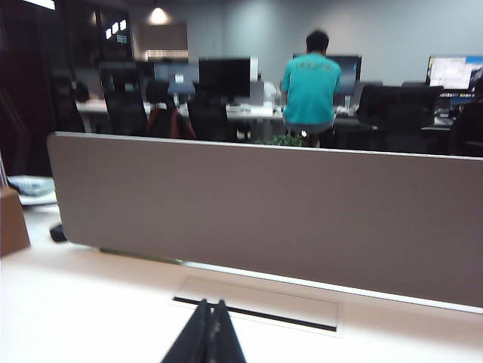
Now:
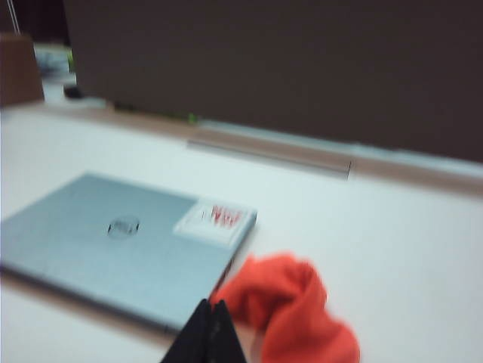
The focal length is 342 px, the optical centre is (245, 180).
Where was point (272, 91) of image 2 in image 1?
[255, 238]
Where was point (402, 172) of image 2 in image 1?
[390, 319]
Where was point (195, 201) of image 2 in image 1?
out of view
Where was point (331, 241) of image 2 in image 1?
out of view
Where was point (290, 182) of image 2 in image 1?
[280, 351]
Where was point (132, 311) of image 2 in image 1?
out of view
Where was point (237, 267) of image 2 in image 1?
out of view
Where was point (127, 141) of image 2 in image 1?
[114, 303]
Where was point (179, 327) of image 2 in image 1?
out of view
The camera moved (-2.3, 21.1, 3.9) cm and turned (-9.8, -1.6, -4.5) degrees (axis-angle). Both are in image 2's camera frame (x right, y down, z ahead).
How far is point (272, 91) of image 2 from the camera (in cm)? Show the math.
Match in image 1: (255, 238)
Lens distortion: small
Corrected for the turn = (255, 238) rotated by (9.8, 1.6, 4.5) degrees = (262, 180)
Parallax in y = 180 - 91 = 89 px
Pixels from centre = 180 - 180 = 0 px
Depth = (focal length * move down - pixels from centre * move ahead) / parallax = (342 * 21.1 - 0 * 3.9) / 89 = (7216.2 - 0) / 89 = 7216.2 / 89 = 81.1 cm
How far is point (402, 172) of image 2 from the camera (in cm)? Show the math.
Match in image 1: (390, 319)
Lens distortion: small
Corrected for the turn = (390, 319) rotated by (9.8, 1.6, 4.5) degrees = (384, 266)
Parallax in y = 266 - 172 = 94 px
Pixels from centre = 266 - 180 = 86 px
Depth = (focal length * move down - pixels from centre * move ahead) / parallax = (342 * 21.1 - 86 * 3.9) / 94 = (7216.2 - 335.4) / 94 = 6880.8 / 94 = 73.2 cm
